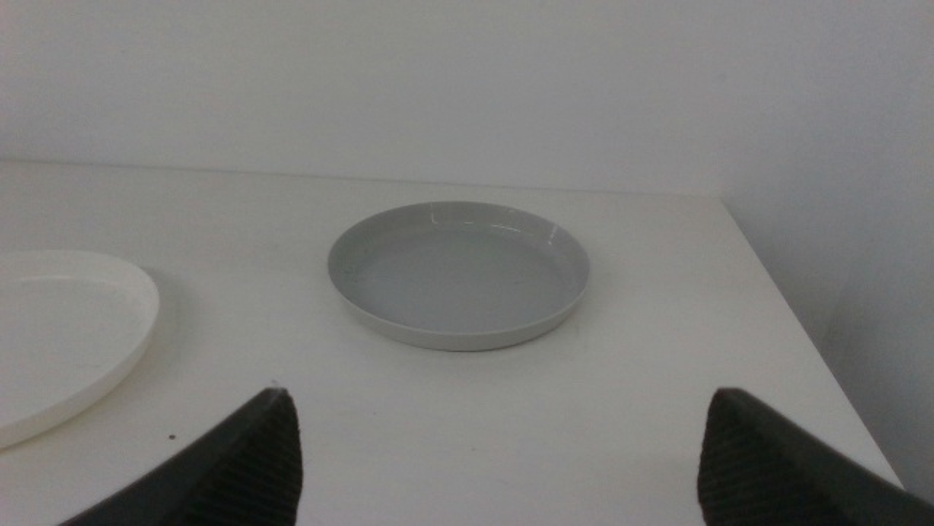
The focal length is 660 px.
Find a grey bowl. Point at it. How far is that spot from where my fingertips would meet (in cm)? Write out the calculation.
Where the fingertips would meet: at (498, 444), depth ≈ 11.9 cm
Grey bowl: at (460, 273), depth ≈ 47.9 cm
Ahead = object depth - fingertip depth = 47.9 - 11.9 = 36.0 cm
Right of the fingertips ≈ -0.5 cm
Down from the fingertips ≈ -2.7 cm
Total distance = √(ahead² + right² + down²) = √(36.0² + (-0.5)² + (-2.7)²) = 36.1 cm
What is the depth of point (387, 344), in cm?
40.8
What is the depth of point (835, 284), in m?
0.656
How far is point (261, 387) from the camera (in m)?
0.368
